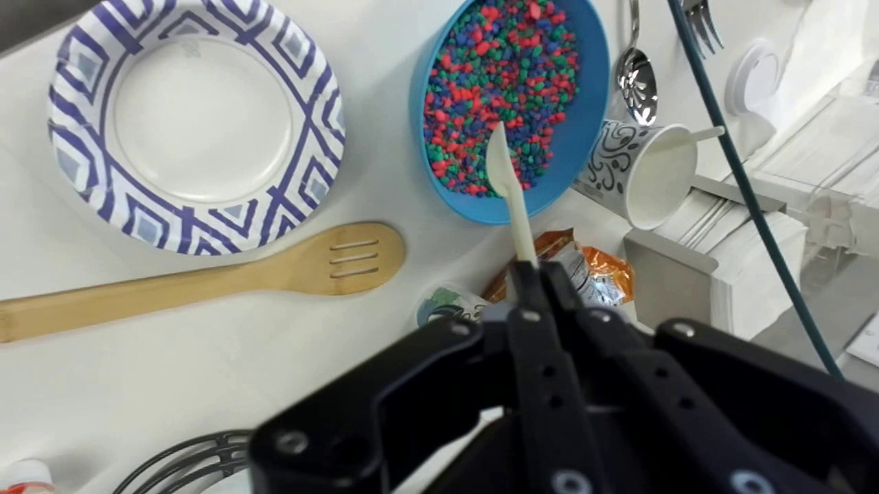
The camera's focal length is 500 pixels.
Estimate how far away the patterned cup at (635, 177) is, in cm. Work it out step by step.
Actual span ~ 7.2 cm
Edge pixels: (617, 214), (661, 127)
Span in the image = sqrt((661 - 617)**2 + (214 - 127)**2) = 97 px
Depth = focal length * actual span / span in the image = 500 * 7.2 / 97 = 37.1 cm
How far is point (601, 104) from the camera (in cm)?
40.3
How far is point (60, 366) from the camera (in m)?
0.317
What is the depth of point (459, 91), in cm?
35.1
